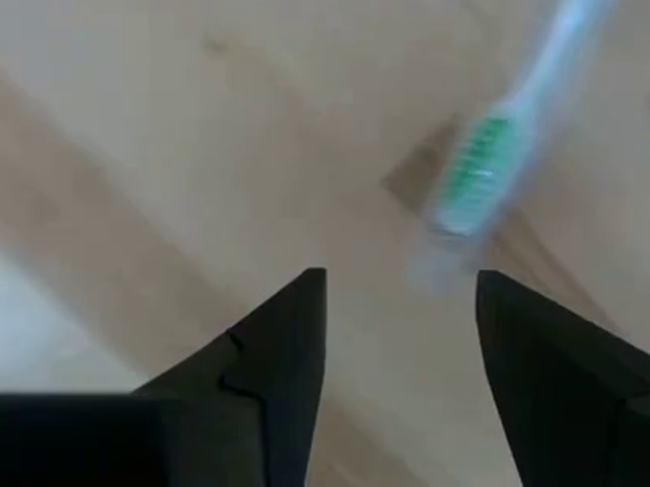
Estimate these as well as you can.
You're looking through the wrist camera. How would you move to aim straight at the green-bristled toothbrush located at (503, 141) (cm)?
right: 2.6, up: 2.5

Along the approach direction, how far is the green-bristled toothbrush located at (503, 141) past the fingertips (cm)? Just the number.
2.7

